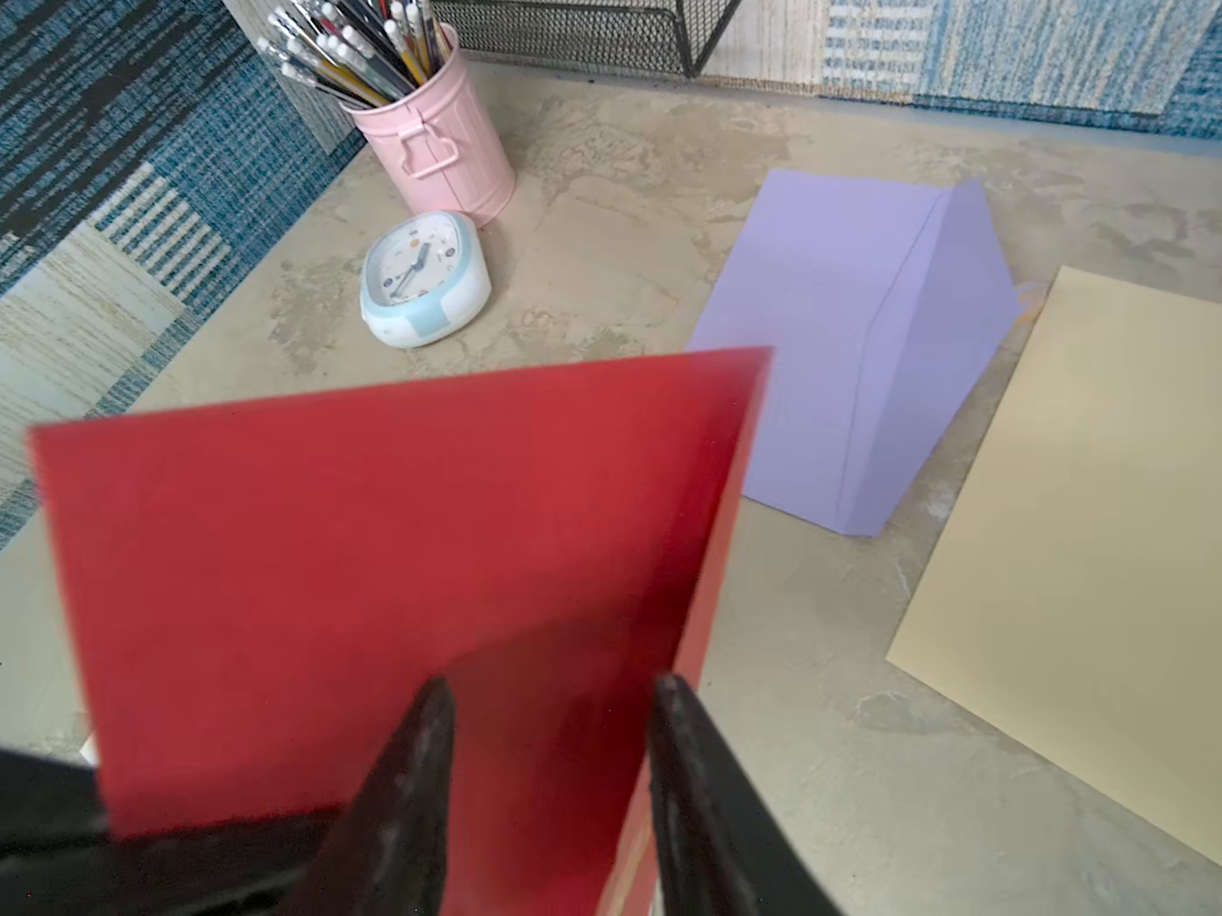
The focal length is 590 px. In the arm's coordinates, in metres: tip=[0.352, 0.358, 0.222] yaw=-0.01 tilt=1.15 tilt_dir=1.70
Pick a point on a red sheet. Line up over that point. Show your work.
Red sheet: at (310, 550)
Where the gripper would land: (574, 739)
Gap right in the picture ~ -0.022 m
Gap up in the picture ~ 0.014 m
Picture right, in the arm's axes = (cos(yaw), sin(yaw)) = (cos(-0.01), sin(-0.01)) = (1.000, -0.010)
Picture up, in the arm's axes = (-sin(yaw), cos(yaw)) = (0.010, 1.000)
Move = gap right * picture right + gap up * picture up = -0.022 * (1.000, -0.010) + 0.014 * (0.010, 1.000) = (-0.022, 0.014) m
New position = tip + move = (0.352, 0.358) + (-0.022, 0.014) = (0.330, 0.372) m
Length of the move = sqrt((-0.022)**2 + 0.014**2) = 0.026 m
Lined up before moving (within 0.02 m)? 0.026 >= 0.02, so no
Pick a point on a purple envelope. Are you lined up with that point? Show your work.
Purple envelope: at (866, 273)
Where the gripper would land: (574, 739)
Gap right in the picture ~ 0.139 m
Gap up in the picture ~ 0.249 m
Picture right, in the arm's axes = (cos(yaw), sin(yaw)) = (cos(-0.01), sin(-0.01)) = (1.000, -0.010)
Picture up, in the arm's axes = (-sin(yaw), cos(yaw)) = (0.010, 1.000)
Move = gap right * picture right + gap up * picture up = 0.139 * (1.000, -0.010) + 0.249 * (0.010, 1.000) = (0.141, 0.248) m
New position = tip + move = (0.352, 0.358) + (0.141, 0.248) = (0.493, 0.606) m
Length of the move = sqrt(0.141**2 + 0.248**2) = 0.285 m
Lined up (within 0.02 m)? 0.285 >= 0.02, so no
